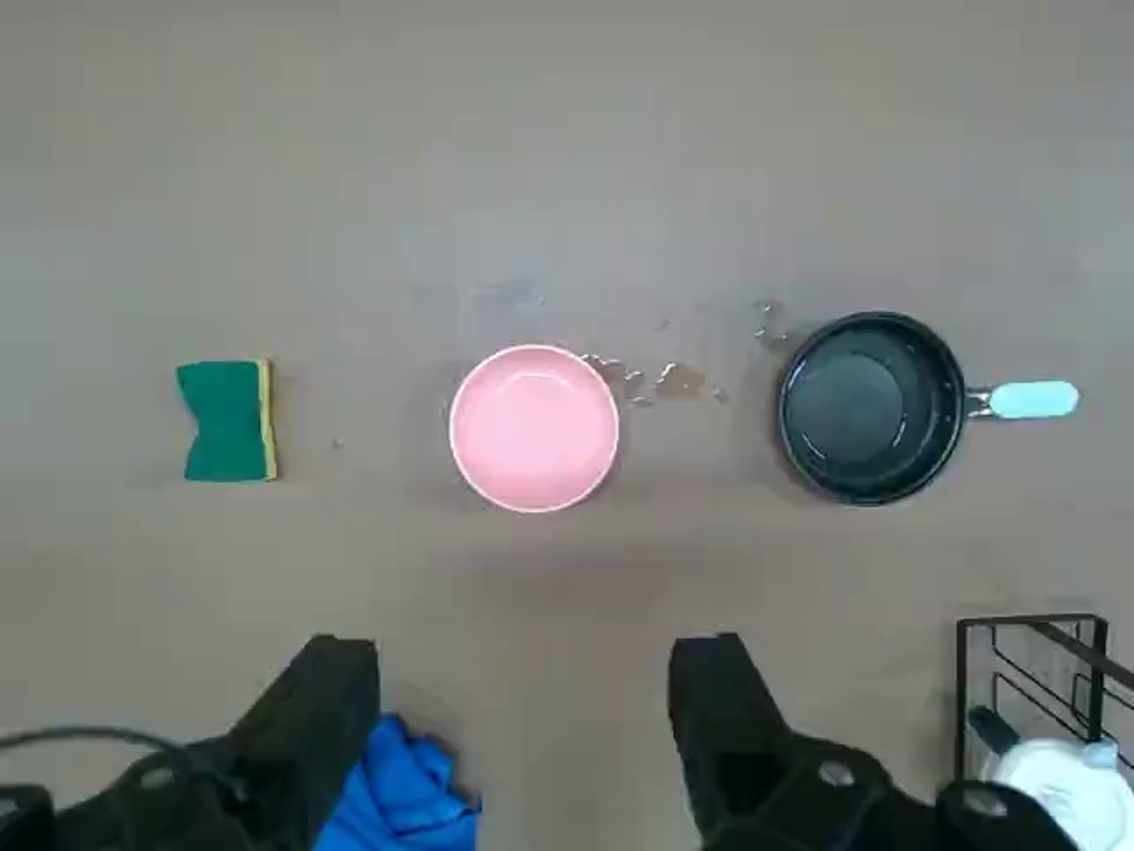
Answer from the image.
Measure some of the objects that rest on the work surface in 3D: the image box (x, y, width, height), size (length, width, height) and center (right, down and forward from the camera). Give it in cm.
1. pink bowl: [450, 344, 168, 168], [13.6, 13.6, 3.4], [-2.6, 0.2, 58.5] cm
2. black frying pan: [778, 312, 301, 193], [21.2, 16.1, 4.2], [28.7, -2.7, 57.9] cm

